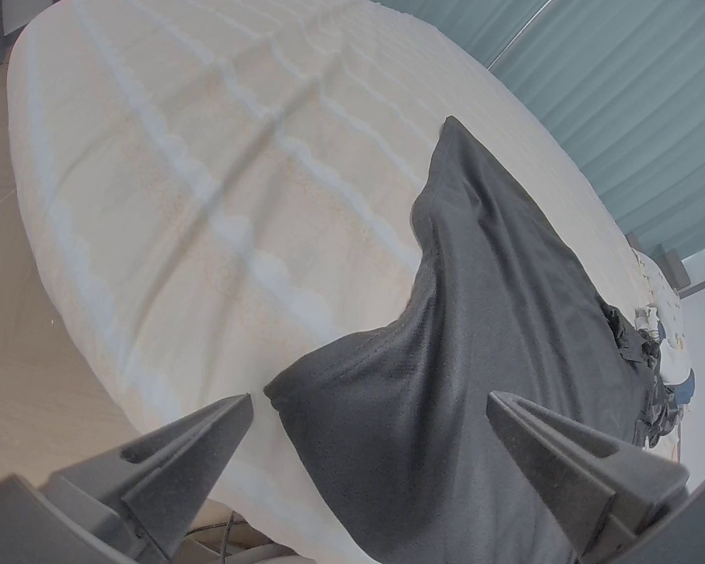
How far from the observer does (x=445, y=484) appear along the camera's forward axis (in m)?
0.108

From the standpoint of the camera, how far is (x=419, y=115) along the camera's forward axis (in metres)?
0.265

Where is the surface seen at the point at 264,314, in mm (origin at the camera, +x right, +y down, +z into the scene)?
(-41, 15, 116)

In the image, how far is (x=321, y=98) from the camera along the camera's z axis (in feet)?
0.646

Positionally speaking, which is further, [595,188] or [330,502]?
[595,188]

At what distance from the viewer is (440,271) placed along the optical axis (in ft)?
0.528

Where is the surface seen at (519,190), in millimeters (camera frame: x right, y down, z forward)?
(216, -119, 281)

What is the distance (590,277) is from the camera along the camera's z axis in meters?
0.333

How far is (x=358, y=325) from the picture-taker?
13.2 centimetres

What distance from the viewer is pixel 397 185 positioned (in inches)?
7.47

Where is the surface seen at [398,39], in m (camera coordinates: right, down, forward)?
(0.092, -0.530, 0.416)

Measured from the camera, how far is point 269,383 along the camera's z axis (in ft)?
0.341

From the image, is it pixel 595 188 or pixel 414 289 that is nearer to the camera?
pixel 414 289

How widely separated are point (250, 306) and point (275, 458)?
69 mm

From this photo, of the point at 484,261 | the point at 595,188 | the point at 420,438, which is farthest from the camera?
the point at 595,188

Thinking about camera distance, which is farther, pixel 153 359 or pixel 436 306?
pixel 436 306

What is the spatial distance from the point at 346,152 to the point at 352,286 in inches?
4.26

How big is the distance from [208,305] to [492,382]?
16.9 centimetres

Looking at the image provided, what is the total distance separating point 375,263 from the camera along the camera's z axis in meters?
0.152

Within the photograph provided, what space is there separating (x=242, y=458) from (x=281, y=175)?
152 millimetres

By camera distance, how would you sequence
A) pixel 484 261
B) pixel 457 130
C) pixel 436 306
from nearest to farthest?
pixel 436 306
pixel 484 261
pixel 457 130

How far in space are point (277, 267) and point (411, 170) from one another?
0.149 metres

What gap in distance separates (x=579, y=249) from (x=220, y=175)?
0.527m
